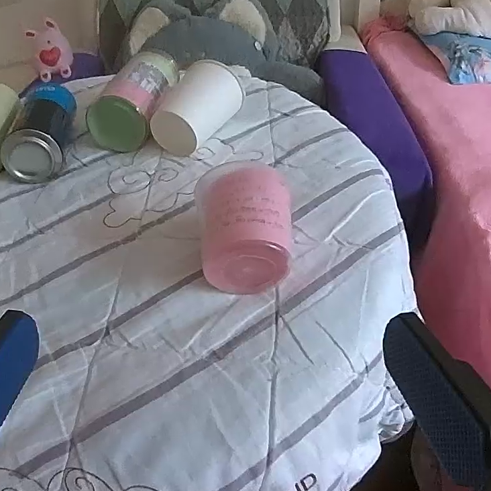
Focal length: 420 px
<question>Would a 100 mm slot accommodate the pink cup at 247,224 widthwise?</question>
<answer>Yep</answer>
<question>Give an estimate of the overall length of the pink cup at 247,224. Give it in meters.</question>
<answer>Roughly 0.089 m.</answer>
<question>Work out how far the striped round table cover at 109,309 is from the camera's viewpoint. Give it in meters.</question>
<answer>0.265 m from the camera.</answer>
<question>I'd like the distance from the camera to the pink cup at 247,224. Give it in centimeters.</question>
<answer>That's 24.8 cm.</answer>
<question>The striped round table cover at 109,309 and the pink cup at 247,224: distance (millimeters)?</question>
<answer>Approximately 108 mm.</answer>
